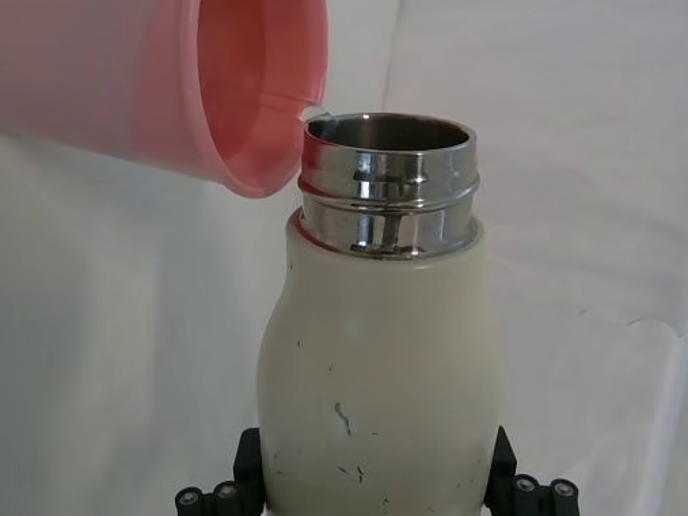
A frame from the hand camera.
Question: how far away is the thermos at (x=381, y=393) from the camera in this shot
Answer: The thermos at (x=381, y=393) sits about 12.9 centimeters away.

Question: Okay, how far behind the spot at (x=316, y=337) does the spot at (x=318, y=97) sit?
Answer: My estimate is 2.3 centimeters.

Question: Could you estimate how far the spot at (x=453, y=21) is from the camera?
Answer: Close to 48.5 centimeters.

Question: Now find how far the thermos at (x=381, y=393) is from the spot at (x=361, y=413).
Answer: About 0.8 centimeters apart.

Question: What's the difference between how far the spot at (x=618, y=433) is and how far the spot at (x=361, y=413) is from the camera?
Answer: It's 30.8 centimeters farther away.

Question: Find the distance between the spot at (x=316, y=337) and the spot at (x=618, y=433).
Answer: Around 40.8 centimeters.

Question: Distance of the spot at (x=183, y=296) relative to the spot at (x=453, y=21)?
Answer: Roughly 37.3 centimeters.

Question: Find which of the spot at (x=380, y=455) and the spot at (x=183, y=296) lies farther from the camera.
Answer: The spot at (x=183, y=296) is further away.

